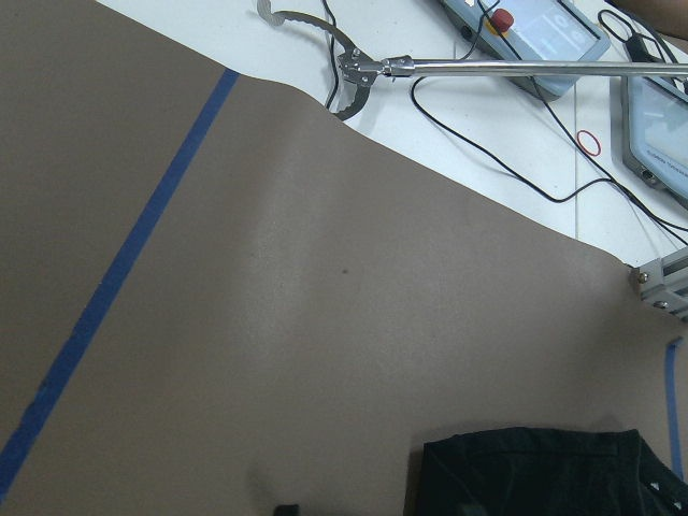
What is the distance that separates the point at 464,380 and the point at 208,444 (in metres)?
0.163

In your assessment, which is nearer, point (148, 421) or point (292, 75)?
point (148, 421)

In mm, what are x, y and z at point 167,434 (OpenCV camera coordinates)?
(-86, 84, 241)

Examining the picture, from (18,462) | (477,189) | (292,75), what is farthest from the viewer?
(477,189)

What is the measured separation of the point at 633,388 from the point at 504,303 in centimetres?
12.1

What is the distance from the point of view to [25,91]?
287 mm

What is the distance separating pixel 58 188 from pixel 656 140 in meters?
0.752

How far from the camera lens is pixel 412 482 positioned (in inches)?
10.96

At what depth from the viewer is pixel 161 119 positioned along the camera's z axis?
0.315 meters

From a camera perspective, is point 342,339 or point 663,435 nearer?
point 342,339

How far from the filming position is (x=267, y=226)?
31.2cm

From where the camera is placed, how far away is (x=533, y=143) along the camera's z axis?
0.640 m

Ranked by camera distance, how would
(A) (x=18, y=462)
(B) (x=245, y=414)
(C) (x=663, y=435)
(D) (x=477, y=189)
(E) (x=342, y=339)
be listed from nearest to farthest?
(A) (x=18, y=462) < (B) (x=245, y=414) < (E) (x=342, y=339) < (C) (x=663, y=435) < (D) (x=477, y=189)

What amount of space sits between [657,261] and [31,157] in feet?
1.487

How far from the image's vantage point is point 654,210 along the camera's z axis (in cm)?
67.8

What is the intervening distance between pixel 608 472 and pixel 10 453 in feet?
1.110

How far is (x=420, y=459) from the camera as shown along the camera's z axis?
286 millimetres

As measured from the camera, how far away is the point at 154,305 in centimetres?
26.4

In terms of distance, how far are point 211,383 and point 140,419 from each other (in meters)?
0.037

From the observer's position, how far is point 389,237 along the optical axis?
346 mm

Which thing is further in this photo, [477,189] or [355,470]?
[477,189]

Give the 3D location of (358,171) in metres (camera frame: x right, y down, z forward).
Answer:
(0.010, -0.065, 0.360)

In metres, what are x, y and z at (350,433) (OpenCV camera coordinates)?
(0.004, 0.096, 0.277)
